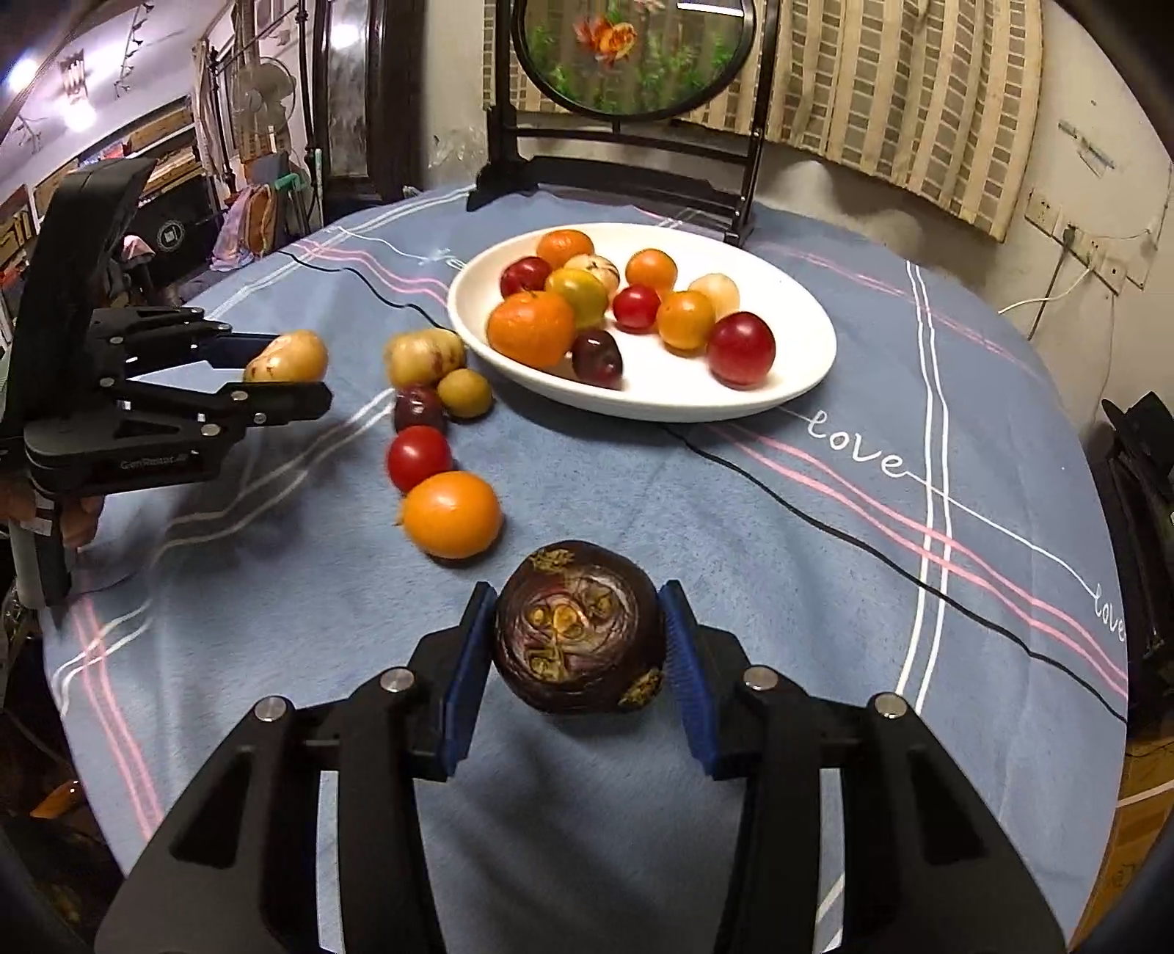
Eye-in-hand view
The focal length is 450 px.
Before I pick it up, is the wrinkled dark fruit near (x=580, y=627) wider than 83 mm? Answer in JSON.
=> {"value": false}
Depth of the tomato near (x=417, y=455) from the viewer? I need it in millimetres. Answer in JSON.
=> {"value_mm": 185}
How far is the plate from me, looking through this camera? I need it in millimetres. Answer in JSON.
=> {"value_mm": 288}
